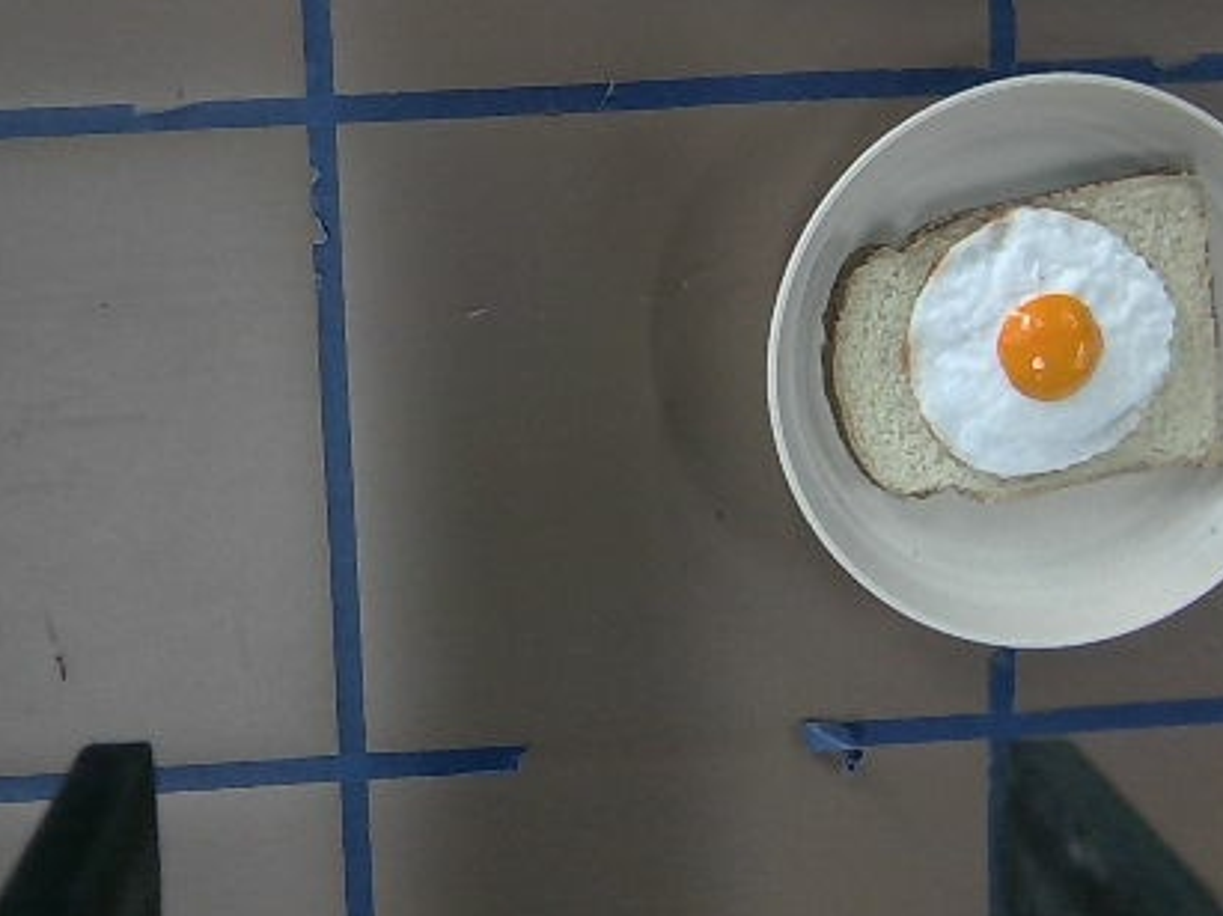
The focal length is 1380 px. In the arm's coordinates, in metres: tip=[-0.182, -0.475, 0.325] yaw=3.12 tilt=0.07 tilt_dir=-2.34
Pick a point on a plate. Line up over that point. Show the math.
Plate: at (1045, 575)
Spot straight below the gripper: (453, 390)
Gap right in the image ~ 0.212 m
Gap up in the image ~ -0.071 m
Image right, in the arm's axes = (cos(yaw), sin(yaw)) = (cos(3.12), sin(3.12)) = (-1.000, 0.022)
Image up, in the arm's axes = (-sin(yaw), cos(yaw)) = (-0.022, -1.000)
Move = gap right * image right + gap up * image up = 0.212 * (-1.000, 0.022) + (-0.071) * (-0.022, -1.000) = (-0.210, 0.076) m
New position = tip + move = (-0.182, -0.475) + (-0.210, 0.076) = (-0.392, -0.399) m
Distance to move = sqrt((-0.210)**2 + 0.076**2) = 0.223 m
Lined up already (within 0.02 m)? 0.223 >= 0.02, so no
